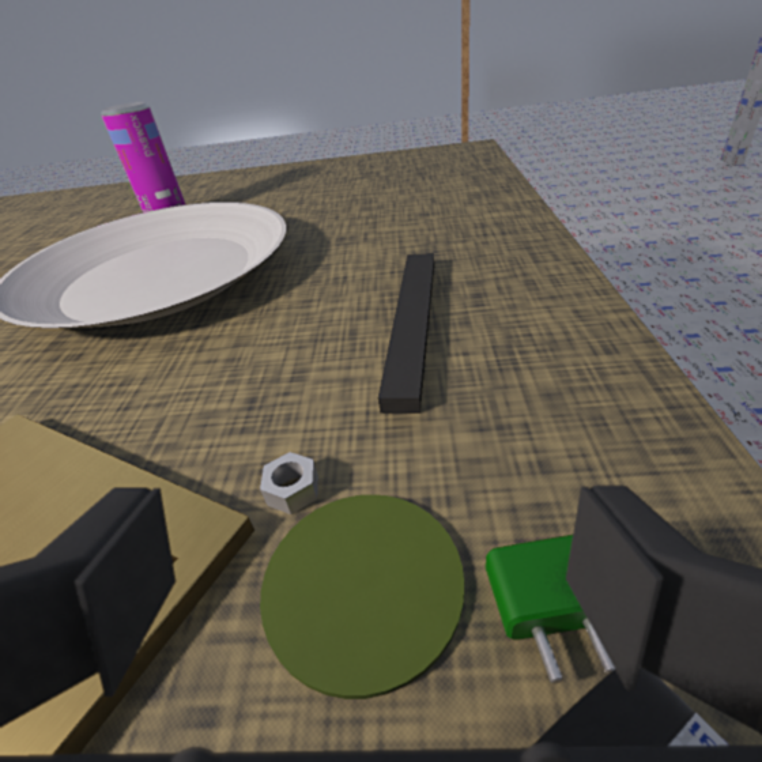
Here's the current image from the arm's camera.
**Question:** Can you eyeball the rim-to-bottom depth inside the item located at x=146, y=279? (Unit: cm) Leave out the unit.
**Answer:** 2.5

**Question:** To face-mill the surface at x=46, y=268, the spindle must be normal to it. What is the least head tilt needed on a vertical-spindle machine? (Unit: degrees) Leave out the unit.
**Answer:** 32

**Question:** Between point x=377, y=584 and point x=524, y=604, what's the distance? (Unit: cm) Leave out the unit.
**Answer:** 6.0

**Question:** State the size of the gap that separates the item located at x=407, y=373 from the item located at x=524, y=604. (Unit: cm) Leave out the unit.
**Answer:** 10.2

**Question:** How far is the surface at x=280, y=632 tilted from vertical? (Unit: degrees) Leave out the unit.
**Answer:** 90

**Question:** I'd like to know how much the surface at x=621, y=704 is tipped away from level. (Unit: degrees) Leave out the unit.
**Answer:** 18

